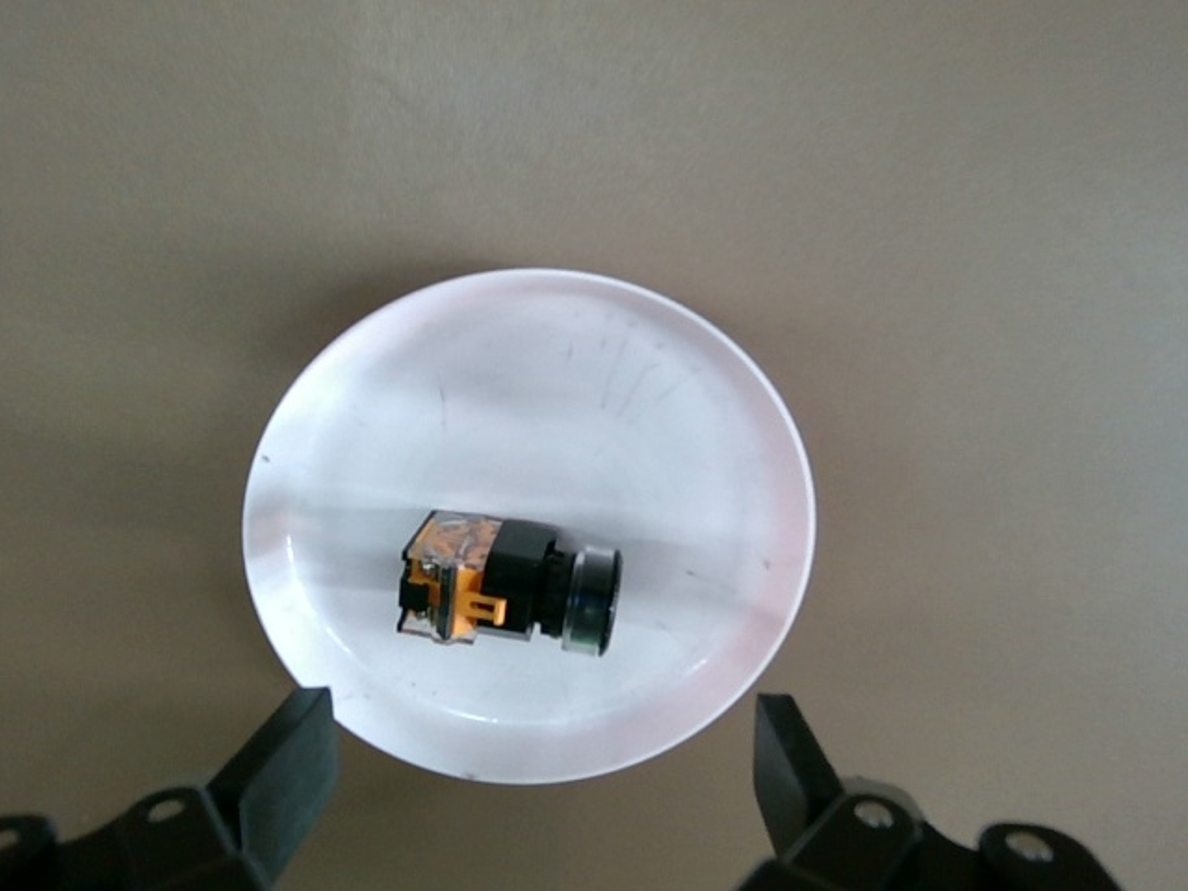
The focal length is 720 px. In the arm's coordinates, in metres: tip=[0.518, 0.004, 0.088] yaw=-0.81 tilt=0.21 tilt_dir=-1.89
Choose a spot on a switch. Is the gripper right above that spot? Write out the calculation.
Switch: at (505, 585)
Going straight down, the gripper lands at: (541, 587)
Offset right in the picture ≈ -0.011 m
Offset up in the picture ≈ 0.001 m
Picture right, in the arm's axes = (cos(yaw), sin(yaw)) = (cos(-0.81), sin(-0.81)) = (0.689, -0.724)
Picture up, in the arm's axes = (-sin(yaw), cos(yaw)) = (0.724, 0.689)
Move = offset right × picture right + offset up × picture up = -0.011 × (0.689, -0.724) + 0.001 × (0.724, 0.689) = (-0.007, 0.009) m
New position = tip + move = (0.518, 0.004) + (-0.007, 0.009) = (0.511, 0.013) m
Distance to move = √((-0.007)² + 0.009²) = 0.011 m
Lined up (within 0.02 m)? 0.011 < 0.02, so yes
